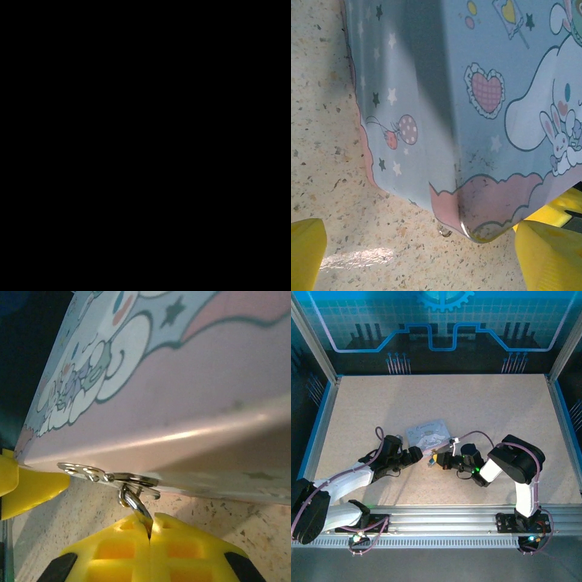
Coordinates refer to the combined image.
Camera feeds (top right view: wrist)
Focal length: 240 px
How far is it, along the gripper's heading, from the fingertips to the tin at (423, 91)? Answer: About 0.009 meters
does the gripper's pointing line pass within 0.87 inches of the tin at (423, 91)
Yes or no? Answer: No
